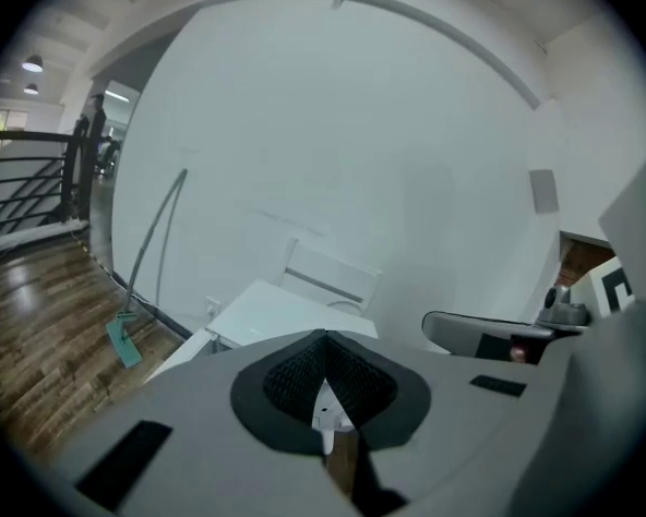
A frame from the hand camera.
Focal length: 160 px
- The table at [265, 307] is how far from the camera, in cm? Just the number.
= 43
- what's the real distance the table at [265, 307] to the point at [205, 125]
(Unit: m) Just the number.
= 0.73
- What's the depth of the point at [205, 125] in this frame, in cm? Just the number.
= 46
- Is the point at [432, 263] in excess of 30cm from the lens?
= Yes.
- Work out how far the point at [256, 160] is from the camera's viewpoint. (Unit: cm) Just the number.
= 49
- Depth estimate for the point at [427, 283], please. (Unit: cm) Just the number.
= 59
